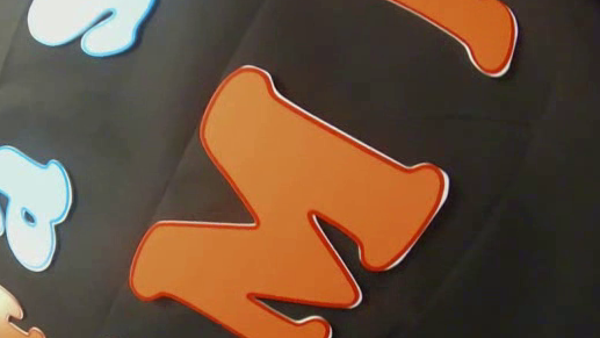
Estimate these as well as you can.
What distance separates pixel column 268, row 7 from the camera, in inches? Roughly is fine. 18
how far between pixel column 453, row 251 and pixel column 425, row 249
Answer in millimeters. 41
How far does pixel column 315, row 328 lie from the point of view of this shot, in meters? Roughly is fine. 0.47
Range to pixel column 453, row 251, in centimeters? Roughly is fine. 45
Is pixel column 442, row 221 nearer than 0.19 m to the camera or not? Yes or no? no
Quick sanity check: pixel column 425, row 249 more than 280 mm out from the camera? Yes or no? yes
